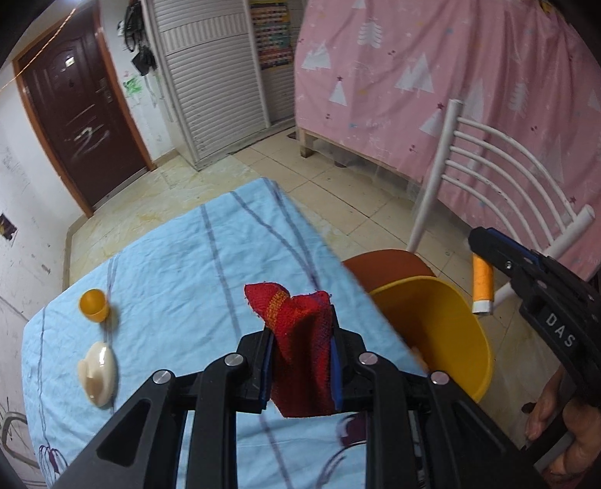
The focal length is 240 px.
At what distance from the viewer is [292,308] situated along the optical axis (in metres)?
0.10

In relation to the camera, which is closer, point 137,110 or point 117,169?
point 137,110

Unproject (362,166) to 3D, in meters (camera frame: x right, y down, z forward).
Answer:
(0.381, -0.488, 1.382)

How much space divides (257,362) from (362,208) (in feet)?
4.44

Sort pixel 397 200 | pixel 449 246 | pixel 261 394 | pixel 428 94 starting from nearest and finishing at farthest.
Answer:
pixel 261 394, pixel 428 94, pixel 449 246, pixel 397 200

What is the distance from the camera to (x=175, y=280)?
0.24 m

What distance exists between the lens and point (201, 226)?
278 mm

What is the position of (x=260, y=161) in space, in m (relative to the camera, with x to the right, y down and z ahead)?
(-0.311, -0.655, 1.772)

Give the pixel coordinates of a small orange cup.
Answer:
(93,304)

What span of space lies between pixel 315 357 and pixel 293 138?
212.2 centimetres

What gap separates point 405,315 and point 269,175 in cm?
143.5

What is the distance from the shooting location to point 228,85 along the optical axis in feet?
4.88

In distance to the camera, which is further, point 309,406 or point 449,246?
point 449,246

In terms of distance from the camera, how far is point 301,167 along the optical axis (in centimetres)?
165.7

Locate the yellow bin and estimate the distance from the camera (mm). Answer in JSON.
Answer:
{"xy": [446, 325], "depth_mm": 351}

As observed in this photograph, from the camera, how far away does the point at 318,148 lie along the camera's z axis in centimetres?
156.7

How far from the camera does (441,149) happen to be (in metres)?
0.42

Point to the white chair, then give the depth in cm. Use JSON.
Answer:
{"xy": [438, 167], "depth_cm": 44.7}

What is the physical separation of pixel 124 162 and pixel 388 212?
2349 millimetres

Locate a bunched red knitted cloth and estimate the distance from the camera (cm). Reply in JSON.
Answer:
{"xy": [299, 341], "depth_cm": 9.3}

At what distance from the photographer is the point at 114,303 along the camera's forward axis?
8.76 inches
